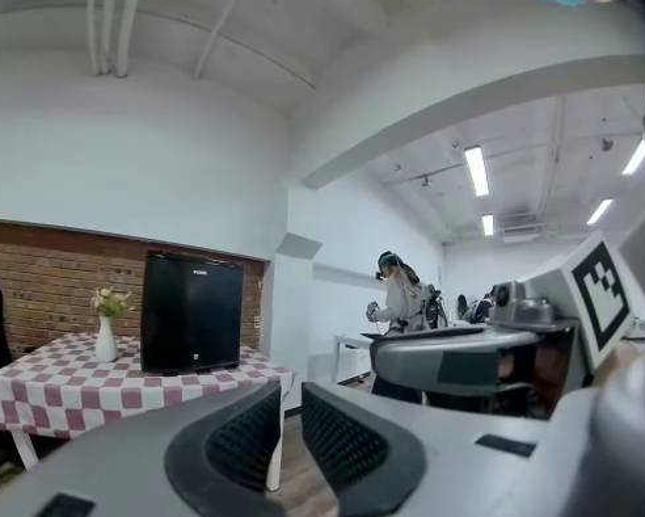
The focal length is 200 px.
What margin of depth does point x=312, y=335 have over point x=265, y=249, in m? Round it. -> 0.3
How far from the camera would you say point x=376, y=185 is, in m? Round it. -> 3.2
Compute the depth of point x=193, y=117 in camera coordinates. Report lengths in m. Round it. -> 1.3
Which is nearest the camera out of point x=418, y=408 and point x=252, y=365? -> point x=418, y=408
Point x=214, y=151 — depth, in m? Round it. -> 1.5
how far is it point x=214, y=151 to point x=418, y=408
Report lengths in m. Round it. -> 2.0
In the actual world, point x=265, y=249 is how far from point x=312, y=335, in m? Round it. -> 1.0
